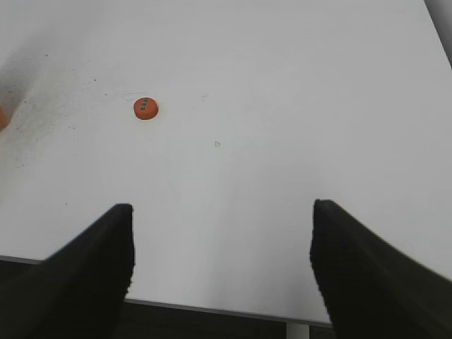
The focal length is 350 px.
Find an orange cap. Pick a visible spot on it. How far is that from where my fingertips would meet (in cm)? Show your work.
Where the fingertips would meet: pixel (224, 228), depth ~ 12.1 cm
Orange cap: pixel (145, 106), depth ~ 43.0 cm
Forward = object depth - fingertip depth = 43.0 - 12.1 = 30.9 cm
Right of the fingertips ~ -10.1 cm
Down from the fingertips ~ -8.7 cm
Distance = sqrt(forward**2 + right**2 + down**2) = sqrt(30.9**2 + (-10.1)**2 + (-8.7)**2) = 33.7 cm
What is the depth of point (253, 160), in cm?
39.7
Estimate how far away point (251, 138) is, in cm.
41.6
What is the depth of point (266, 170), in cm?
39.0
